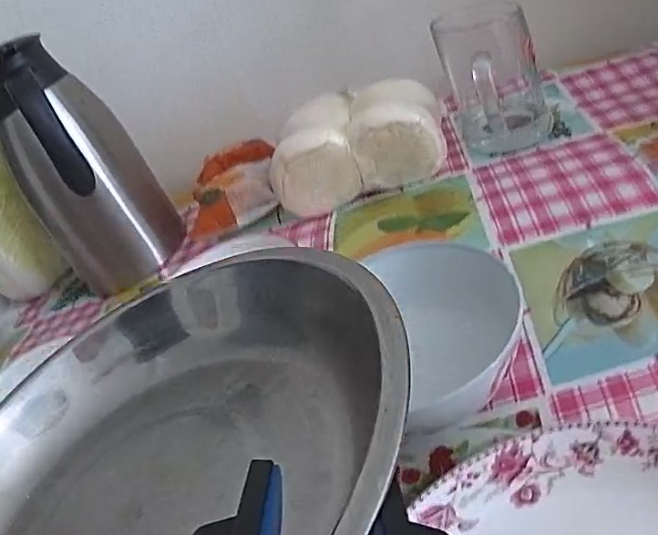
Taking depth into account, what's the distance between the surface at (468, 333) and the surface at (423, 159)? Approx. 216 mm
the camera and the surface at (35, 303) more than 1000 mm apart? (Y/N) N
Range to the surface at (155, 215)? Approx. 541 mm
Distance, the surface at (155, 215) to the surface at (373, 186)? Approx. 223 mm
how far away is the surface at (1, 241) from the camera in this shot Approx. 548 mm
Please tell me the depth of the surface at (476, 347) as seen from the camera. Approx. 259 mm
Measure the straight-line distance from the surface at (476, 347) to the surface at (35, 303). Approx. 568 mm
